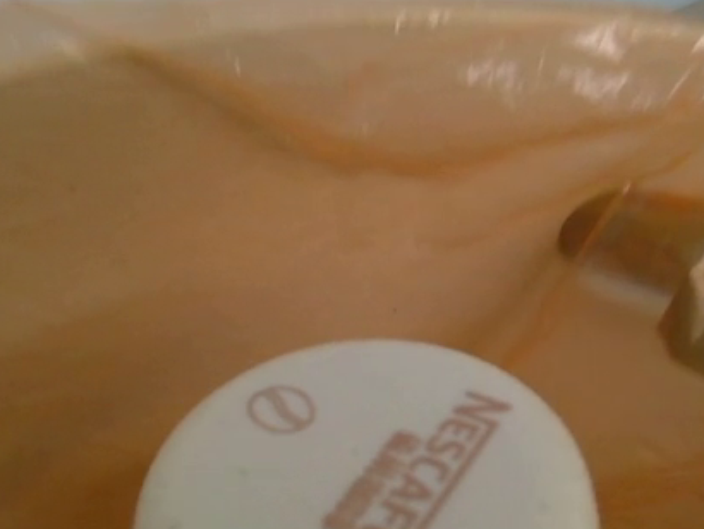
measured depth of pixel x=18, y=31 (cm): 8.8
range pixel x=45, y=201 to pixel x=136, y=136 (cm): 1.7
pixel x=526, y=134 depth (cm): 9.8
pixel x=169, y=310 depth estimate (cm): 12.1
